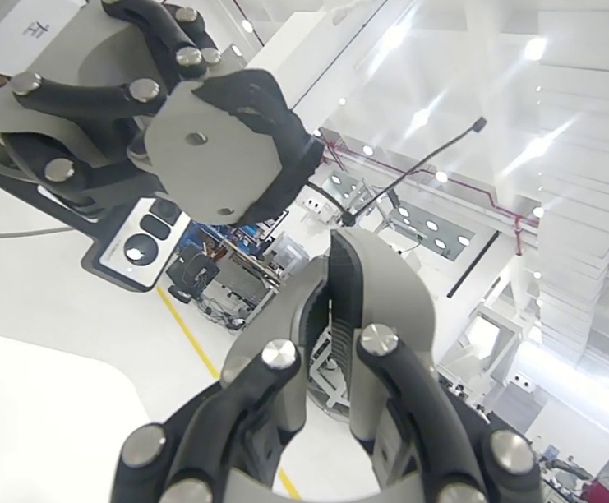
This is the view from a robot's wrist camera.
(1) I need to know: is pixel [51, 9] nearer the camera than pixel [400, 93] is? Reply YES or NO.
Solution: YES
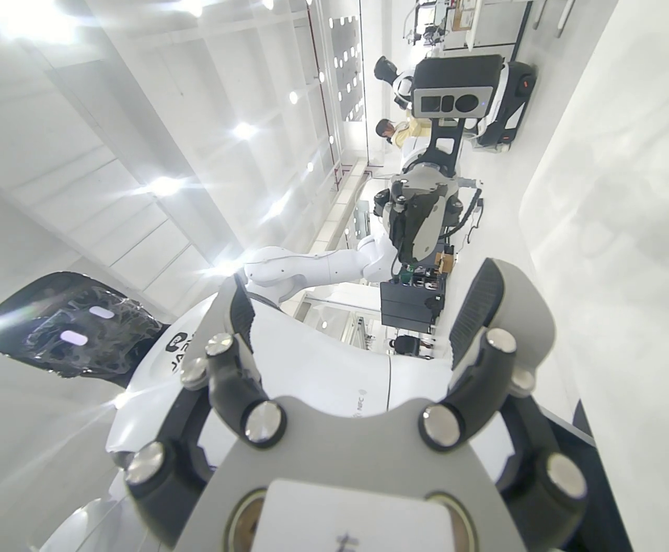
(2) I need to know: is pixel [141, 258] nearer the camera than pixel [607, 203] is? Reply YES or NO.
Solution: NO
